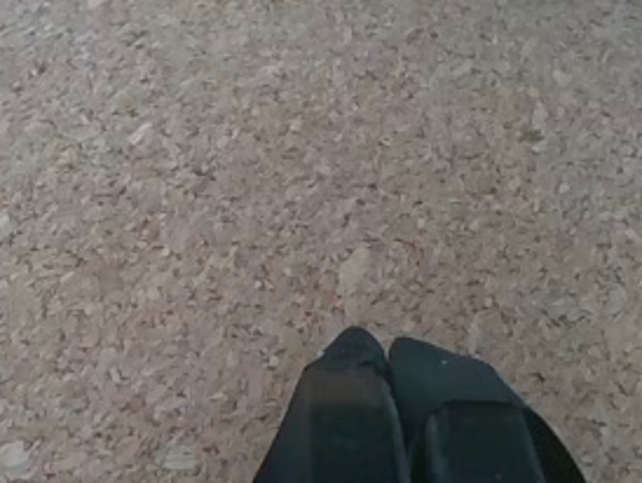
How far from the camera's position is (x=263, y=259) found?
120 mm

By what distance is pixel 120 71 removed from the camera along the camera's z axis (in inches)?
5.79

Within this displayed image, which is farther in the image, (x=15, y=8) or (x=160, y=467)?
(x=15, y=8)

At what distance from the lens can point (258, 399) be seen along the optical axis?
0.347ft

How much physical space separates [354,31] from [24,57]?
0.054m

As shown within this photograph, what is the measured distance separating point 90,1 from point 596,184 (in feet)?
0.298

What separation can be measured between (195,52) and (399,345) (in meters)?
0.072

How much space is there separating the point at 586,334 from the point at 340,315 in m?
0.030

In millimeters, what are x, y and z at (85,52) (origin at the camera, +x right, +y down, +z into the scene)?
(-38, -31, 151)

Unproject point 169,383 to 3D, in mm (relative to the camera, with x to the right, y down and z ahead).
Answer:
(-18, 17, 108)

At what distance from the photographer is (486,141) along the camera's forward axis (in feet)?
0.437

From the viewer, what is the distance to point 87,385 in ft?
0.354

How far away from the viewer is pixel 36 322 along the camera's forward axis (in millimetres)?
115

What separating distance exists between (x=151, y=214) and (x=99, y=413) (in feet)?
0.104

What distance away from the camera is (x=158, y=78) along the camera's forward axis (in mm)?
145

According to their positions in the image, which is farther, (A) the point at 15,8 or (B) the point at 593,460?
(A) the point at 15,8

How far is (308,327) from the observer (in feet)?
0.369

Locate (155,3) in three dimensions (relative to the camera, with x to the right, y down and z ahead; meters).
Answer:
(-0.028, -0.041, 0.159)

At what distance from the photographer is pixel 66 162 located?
13.4 cm
